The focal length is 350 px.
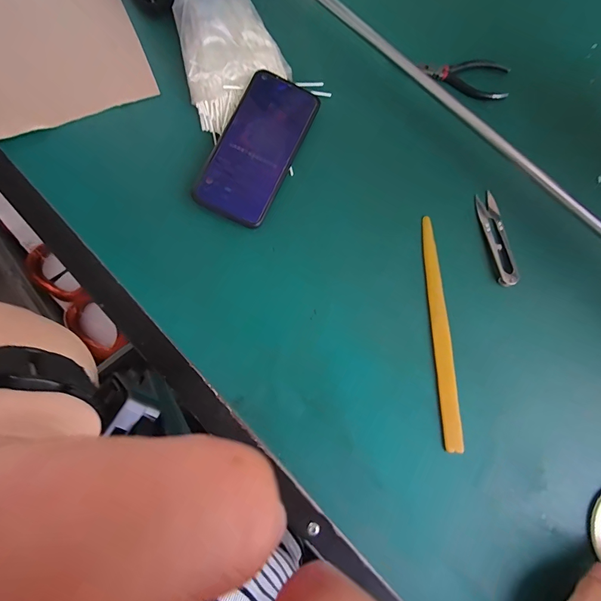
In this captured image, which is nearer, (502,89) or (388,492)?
(388,492)

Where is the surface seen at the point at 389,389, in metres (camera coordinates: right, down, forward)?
(0.084, 0.084, 0.333)

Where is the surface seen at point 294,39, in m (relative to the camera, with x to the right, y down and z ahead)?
(-0.007, -0.299, 0.403)

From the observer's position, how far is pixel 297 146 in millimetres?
380

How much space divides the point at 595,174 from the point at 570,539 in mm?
367

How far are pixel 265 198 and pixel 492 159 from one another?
253 millimetres

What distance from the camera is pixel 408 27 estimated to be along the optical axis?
443mm

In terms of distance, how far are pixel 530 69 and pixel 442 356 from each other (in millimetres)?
345

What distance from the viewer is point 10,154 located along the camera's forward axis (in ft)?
1.24

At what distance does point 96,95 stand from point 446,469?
664 mm

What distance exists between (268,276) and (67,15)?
1.512 ft

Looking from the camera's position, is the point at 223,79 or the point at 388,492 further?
the point at 223,79

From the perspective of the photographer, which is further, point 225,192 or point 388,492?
point 225,192

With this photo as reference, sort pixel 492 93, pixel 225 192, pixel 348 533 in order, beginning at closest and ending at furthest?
pixel 348 533, pixel 225 192, pixel 492 93

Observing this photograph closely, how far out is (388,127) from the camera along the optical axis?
1.302 feet

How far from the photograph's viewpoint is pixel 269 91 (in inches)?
14.73

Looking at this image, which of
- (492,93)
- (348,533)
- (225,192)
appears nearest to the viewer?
(348,533)

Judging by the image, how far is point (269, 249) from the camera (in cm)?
36.5

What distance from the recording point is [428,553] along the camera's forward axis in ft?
1.03

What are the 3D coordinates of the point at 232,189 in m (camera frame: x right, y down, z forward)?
(-0.069, -0.113, 0.361)

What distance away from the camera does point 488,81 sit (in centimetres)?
40.7

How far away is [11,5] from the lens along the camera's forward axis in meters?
0.44
